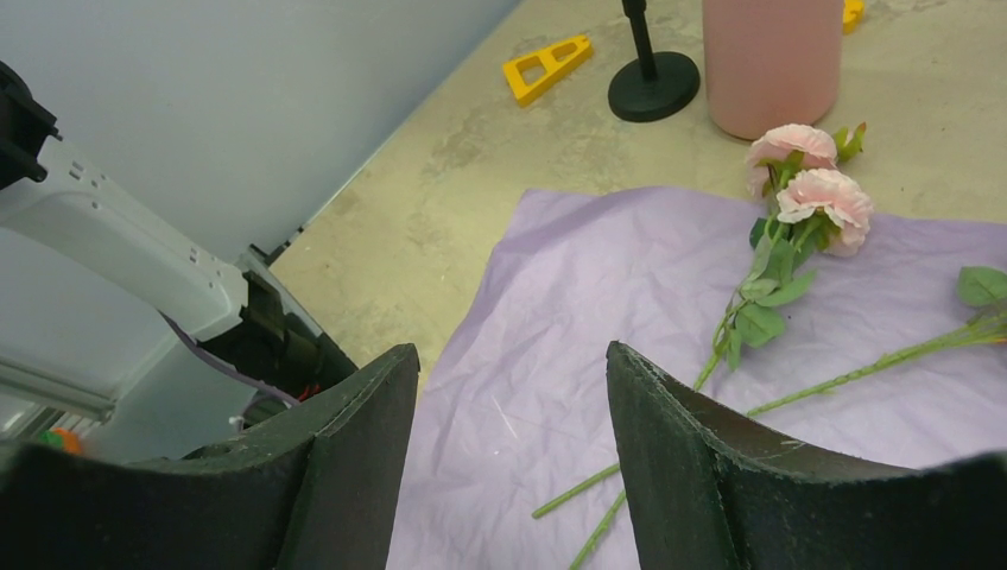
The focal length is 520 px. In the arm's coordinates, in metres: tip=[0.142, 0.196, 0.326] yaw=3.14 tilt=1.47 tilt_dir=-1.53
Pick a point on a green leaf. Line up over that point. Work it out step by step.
Green leaf: pixel (980, 287)
Where the gripper would land: (676, 563)
Error right in the image ≈ 0.250 m
Error up in the image ≈ 0.152 m
Image right, in the arm's axes = (cos(yaw), sin(yaw)) = (cos(3.14), sin(3.14)) = (-1.000, 0.002)
Image up, in the arm's axes = (-sin(yaw), cos(yaw)) = (-0.002, -1.000)
Move = error right × image right + error up × image up = 0.250 × (-1.000, 0.002) + 0.152 × (-0.002, -1.000) = (-0.250, -0.151) m
New position = tip + move = (0.142, 0.196) + (-0.250, -0.151) = (-0.108, 0.045) m
Length of the move = √((-0.250)² + (-0.151)²) = 0.292 m
Lined up to begin with (within 0.02 m)? 0.292 ≥ 0.02, so no
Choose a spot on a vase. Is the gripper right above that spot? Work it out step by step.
Vase: pixel (771, 38)
Where the gripper would land: (676, 563)
Error right in the image ≈ 0.175 m
Error up in the image ≈ 0.366 m
Image right, in the arm's axes = (cos(yaw), sin(yaw)) = (cos(3.14), sin(3.14)) = (-1.000, 0.002)
Image up, in the arm's axes = (-sin(yaw), cos(yaw)) = (-0.002, -1.000)
Move = error right × image right + error up × image up = 0.175 × (-1.000, 0.002) + 0.366 × (-0.002, -1.000) = (-0.176, -0.366) m
New position = tip + move = (0.142, 0.196) + (-0.176, -0.366) = (-0.034, -0.170) m
Length of the move = √((-0.176)² + (-0.366)²) = 0.406 m
Lined up (within 0.02 m)? 0.406 ≥ 0.02, so no
